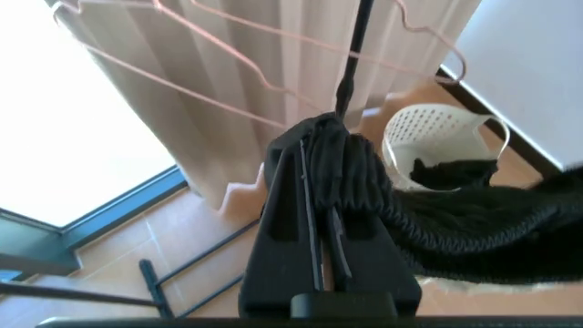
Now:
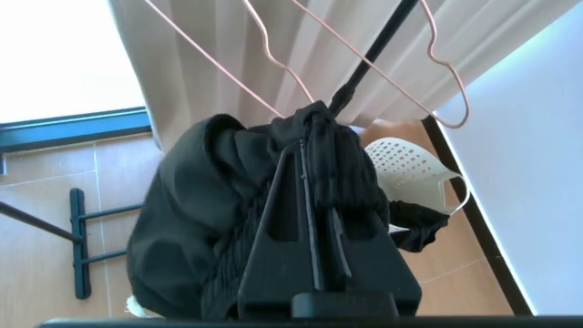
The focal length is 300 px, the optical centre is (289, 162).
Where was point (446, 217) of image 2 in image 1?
[494, 162]
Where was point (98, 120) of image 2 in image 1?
[140, 193]
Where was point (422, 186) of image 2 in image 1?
[457, 141]
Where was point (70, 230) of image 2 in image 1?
[151, 299]
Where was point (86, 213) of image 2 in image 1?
[159, 279]
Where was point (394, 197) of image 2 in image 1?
[433, 161]
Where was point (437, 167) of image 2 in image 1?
[465, 117]
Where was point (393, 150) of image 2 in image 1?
[415, 117]
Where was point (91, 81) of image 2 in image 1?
[122, 162]
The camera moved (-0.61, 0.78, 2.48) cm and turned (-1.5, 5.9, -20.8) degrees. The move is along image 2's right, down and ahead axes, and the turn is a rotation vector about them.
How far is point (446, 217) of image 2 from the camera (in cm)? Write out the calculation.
In image 1: (494, 162)
Lens distortion: small
Corrected for the turn = (494, 162) rotated by (1.5, -5.9, 20.8) degrees = (441, 217)
Parallax in x = 441 − 446 = -5 px, too small to triangulate
Estimated depth ≈ 111.9 cm
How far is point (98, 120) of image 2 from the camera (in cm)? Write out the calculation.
In image 1: (140, 193)
Lens distortion: small
Corrected for the turn = (140, 193) rotated by (1.5, -5.9, 20.8) degrees = (100, 123)
Parallax in y = 123 − 120 = 3 px, too small to triangulate
Estimated depth ≈ 123.7 cm
